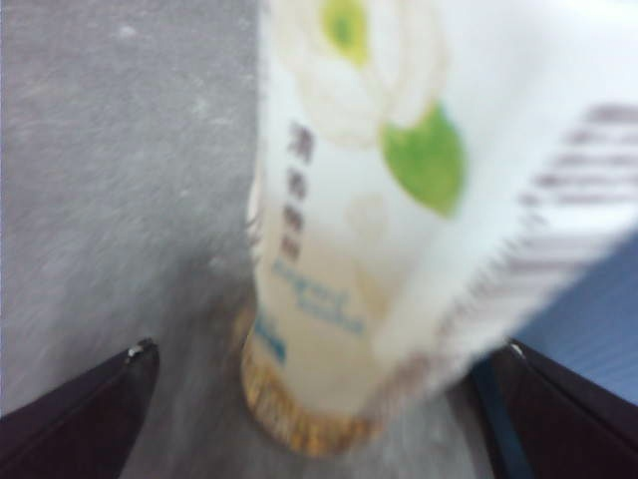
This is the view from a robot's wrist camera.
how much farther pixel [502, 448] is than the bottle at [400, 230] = 0.116 metres.
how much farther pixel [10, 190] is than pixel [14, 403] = 0.049 metres.
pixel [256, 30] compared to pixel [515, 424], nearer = Pixel [515, 424].
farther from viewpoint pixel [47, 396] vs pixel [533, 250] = Pixel [47, 396].
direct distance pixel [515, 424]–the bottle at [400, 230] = 0.071 metres.
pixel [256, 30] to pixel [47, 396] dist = 0.288 metres.
